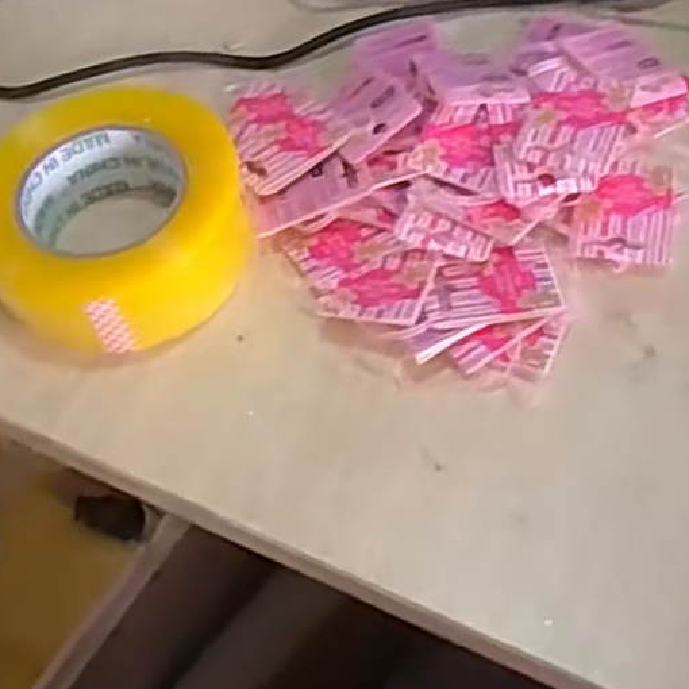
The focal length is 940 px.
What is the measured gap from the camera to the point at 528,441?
0.407 metres

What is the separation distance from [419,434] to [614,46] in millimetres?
252

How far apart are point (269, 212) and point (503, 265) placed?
121mm

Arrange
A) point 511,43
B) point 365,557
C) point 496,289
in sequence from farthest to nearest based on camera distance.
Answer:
point 511,43
point 496,289
point 365,557

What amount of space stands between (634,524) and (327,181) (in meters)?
0.220

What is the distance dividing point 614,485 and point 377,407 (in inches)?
4.20

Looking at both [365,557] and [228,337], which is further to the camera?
[228,337]

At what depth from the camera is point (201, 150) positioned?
45.3cm

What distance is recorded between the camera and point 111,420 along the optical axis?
1.414ft

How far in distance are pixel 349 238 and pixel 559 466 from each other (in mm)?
151

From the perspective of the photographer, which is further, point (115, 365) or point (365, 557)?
point (115, 365)

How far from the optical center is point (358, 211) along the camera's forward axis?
46.8cm

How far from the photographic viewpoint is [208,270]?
0.462m

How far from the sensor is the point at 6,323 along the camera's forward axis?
46.0cm

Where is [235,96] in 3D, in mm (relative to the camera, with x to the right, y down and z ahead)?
(-62, -140, 531)

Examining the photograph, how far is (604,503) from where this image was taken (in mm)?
392

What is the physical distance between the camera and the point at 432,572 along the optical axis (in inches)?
15.02

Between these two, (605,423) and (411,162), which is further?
(411,162)

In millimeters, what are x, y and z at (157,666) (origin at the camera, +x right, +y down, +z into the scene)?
(-212, 364, 1053)

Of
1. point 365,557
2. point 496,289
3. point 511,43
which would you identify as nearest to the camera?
point 365,557

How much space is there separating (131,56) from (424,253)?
0.234 meters

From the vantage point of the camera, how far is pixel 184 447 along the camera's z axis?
1.382 ft

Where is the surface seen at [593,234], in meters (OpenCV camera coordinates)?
(0.119, -0.053, 0.454)
